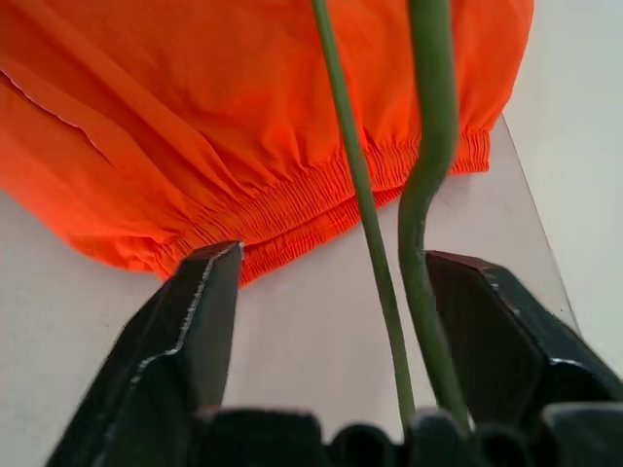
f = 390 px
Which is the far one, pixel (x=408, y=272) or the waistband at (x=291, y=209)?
waistband at (x=291, y=209)
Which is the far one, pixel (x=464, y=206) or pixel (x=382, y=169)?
pixel (x=464, y=206)
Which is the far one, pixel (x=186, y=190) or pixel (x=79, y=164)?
pixel (x=186, y=190)
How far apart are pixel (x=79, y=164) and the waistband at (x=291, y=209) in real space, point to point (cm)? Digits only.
11.3
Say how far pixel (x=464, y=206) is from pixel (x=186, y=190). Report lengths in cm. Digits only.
20.6
